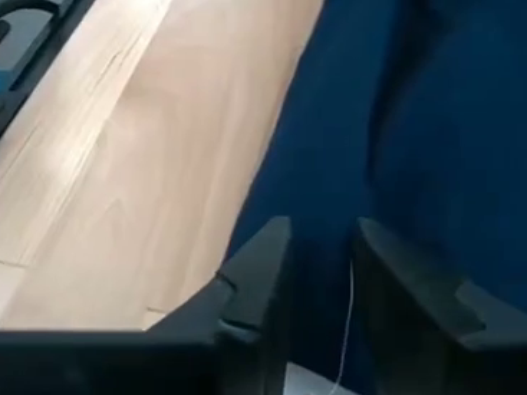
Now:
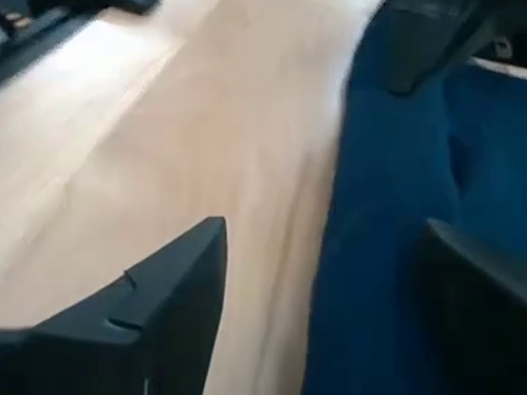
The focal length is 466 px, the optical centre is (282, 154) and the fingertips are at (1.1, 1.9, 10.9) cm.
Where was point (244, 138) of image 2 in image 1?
[235, 59]
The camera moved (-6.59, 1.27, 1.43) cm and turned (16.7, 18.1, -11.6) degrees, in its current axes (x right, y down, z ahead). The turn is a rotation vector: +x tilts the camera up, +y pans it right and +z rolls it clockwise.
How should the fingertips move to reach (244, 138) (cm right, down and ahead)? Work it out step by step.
In image 1: (235, 59)
Lens distortion: small
Corrected for the turn = (235, 59) rotated by (-16.7, -18.1, 11.6) degrees = (87, 171)
Shift in x = 87 - 244 = -157 px
Pixels from centre = 87 - 282 = -195 px
Depth = (focal length · move right - pixels from centre · move ahead) / shift = (466 · (-6.59) - (-195) · 1.43) / (-157) = (-3070.94 - (-278.85)) / (-157) = -2792.09 / (-157) = 17.8 cm
Right of the camera = (x - centre x) · depth / focal length = (244 - 282) · 17.8 / 466 = -1.5 cm
Down from the camera = (y - centre y) · depth / focal length = (138 - 154) · 17.8 / 466 = -0.6 cm
From the fingertips = (right, down, depth) - fingertips = (-1.5, -0.6, 17.8) - (1.1, 1.9, 10.9) = (-2.6, -2.5, 6.9) cm
Between the fingers? no
